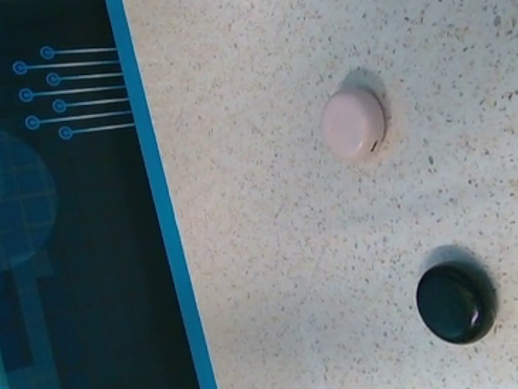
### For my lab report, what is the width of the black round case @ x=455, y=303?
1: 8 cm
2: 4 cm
2: 4 cm

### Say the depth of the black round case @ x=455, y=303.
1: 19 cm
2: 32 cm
2: 32 cm

